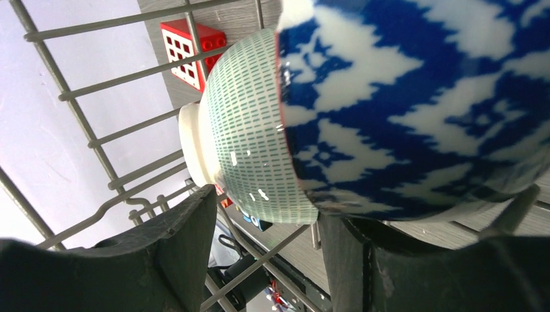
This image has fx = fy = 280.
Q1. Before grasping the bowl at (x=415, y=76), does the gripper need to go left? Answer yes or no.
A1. no

